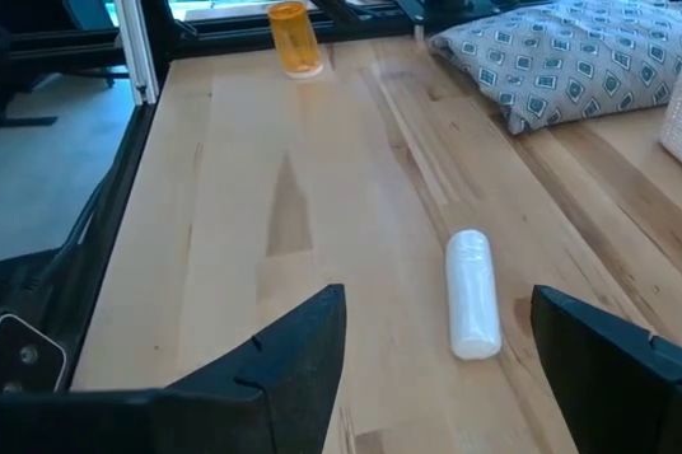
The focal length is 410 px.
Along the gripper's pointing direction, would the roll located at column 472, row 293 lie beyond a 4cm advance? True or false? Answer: True
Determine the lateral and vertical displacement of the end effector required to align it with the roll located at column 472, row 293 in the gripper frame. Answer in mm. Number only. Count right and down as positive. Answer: (28, 55)
